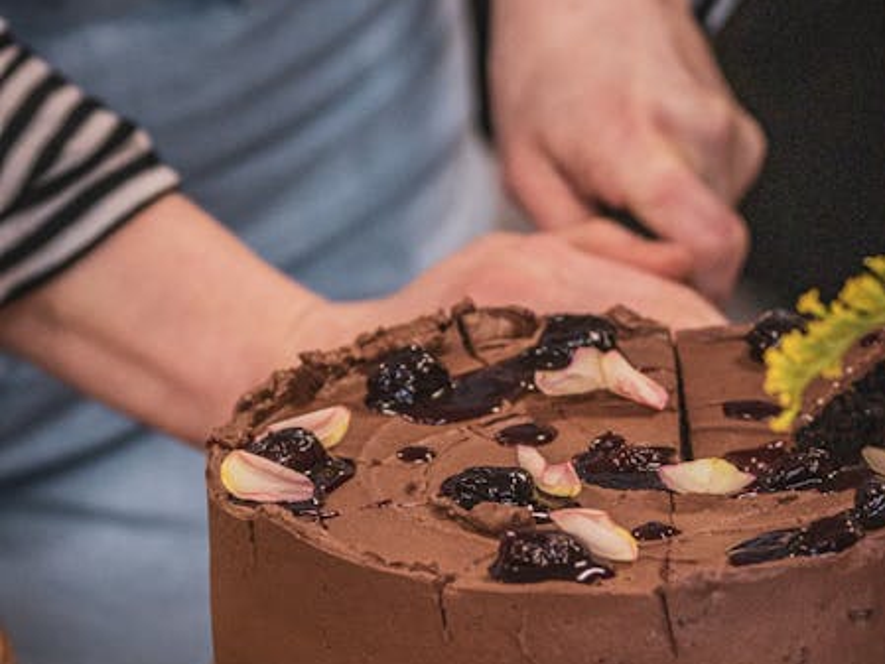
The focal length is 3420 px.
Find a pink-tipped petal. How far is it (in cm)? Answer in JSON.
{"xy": [263, 479], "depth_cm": 89.3}
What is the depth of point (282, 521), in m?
0.869
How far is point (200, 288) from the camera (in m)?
1.093
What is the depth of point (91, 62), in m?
1.204
